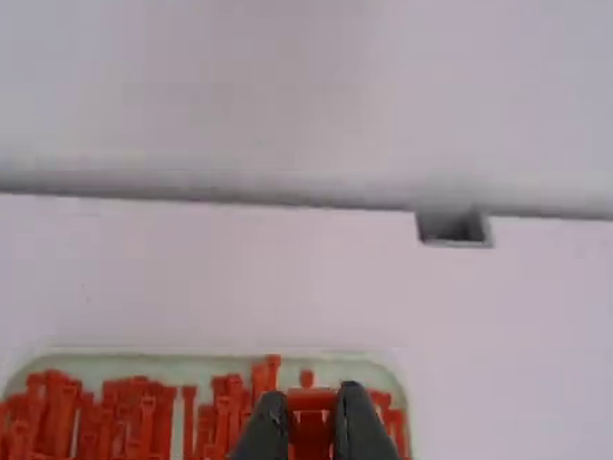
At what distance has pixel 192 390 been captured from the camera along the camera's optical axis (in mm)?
361

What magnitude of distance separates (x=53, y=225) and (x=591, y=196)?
0.455m

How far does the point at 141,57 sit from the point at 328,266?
0.669 feet

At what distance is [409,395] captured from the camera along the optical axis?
384mm

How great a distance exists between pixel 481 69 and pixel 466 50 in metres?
0.022

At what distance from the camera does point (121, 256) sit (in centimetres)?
40.4

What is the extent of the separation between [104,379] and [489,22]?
0.330 metres

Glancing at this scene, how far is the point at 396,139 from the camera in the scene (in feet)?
1.324

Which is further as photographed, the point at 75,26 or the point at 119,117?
the point at 119,117

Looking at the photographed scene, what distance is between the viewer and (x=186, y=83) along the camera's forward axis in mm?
349

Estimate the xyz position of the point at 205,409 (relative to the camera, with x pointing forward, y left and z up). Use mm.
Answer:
(355, 66, -118)

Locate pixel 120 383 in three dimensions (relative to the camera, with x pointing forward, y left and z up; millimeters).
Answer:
(354, 122, -101)

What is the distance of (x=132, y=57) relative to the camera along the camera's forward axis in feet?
1.077

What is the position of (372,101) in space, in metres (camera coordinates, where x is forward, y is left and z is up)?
(0.368, -0.045, 0.089)

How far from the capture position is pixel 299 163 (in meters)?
0.426

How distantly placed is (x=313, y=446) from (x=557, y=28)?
0.317m

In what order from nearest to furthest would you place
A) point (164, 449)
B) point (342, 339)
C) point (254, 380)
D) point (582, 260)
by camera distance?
1. point (164, 449)
2. point (254, 380)
3. point (342, 339)
4. point (582, 260)

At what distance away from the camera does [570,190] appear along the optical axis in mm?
469

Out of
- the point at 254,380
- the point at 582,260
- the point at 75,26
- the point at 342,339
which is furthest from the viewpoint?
the point at 582,260

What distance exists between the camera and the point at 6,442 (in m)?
0.326

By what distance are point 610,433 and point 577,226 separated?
176 mm

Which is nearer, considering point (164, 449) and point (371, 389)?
point (164, 449)

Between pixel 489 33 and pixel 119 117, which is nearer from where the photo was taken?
pixel 489 33
